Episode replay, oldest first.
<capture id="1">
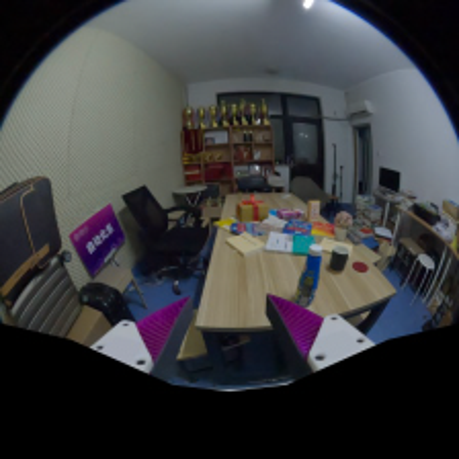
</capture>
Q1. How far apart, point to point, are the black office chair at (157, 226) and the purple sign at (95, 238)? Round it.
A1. approximately 0.7 m

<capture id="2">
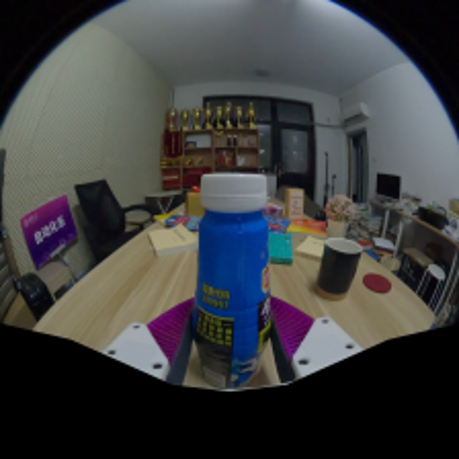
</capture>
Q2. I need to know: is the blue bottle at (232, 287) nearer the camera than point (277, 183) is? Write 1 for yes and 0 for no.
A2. 1

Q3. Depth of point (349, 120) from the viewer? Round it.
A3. approximately 2.7 m

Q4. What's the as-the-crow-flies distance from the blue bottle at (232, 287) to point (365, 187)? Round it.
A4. approximately 4.0 m

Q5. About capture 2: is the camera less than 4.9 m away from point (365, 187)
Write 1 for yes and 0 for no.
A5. 1

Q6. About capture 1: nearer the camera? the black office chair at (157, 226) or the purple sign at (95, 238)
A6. the purple sign

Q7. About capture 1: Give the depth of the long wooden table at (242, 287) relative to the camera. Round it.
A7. approximately 0.7 m

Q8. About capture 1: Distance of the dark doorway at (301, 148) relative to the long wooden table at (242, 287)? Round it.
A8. approximately 3.9 m

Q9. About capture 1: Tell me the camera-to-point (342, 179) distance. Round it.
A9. approximately 3.7 m

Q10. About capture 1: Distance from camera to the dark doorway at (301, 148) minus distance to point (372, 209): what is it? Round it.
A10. approximately 1.5 m

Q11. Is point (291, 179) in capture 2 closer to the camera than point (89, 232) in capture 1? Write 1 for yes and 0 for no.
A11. 0

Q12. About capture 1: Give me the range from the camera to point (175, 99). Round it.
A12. approximately 2.7 m

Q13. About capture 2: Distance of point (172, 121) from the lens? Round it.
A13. approximately 3.0 m

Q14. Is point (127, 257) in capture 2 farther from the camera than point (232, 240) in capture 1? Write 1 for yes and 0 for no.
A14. 0

